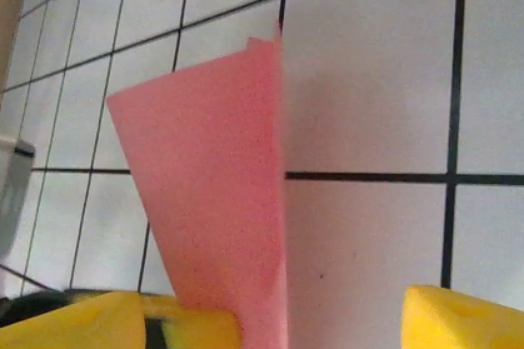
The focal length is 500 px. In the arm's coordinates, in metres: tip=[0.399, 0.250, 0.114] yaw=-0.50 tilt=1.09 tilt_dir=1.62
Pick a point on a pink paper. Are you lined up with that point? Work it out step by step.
Pink paper: at (199, 128)
Going straight down, the gripper lands at: (495, 319)
Offset right in the picture ≈ -0.067 m
Offset up in the picture ≈ 0.069 m
Picture right, in the arm's axes = (cos(yaw), sin(yaw)) = (cos(-0.50), sin(-0.50)) = (0.878, -0.479)
Picture up, in the arm's axes = (-sin(yaw), cos(yaw)) = (0.479, 0.878)
Move = offset right × picture right + offset up × picture up = -0.067 × (0.878, -0.479) + 0.069 × (0.479, 0.878) = (-0.026, 0.093) m
New position = tip + move = (0.399, 0.250) + (-0.026, 0.093) = (0.373, 0.343) m
Length of the move = √((-0.026)² + 0.093²) = 0.097 m
Lined up (within 0.02 m)? 0.097 ≥ 0.02, so no
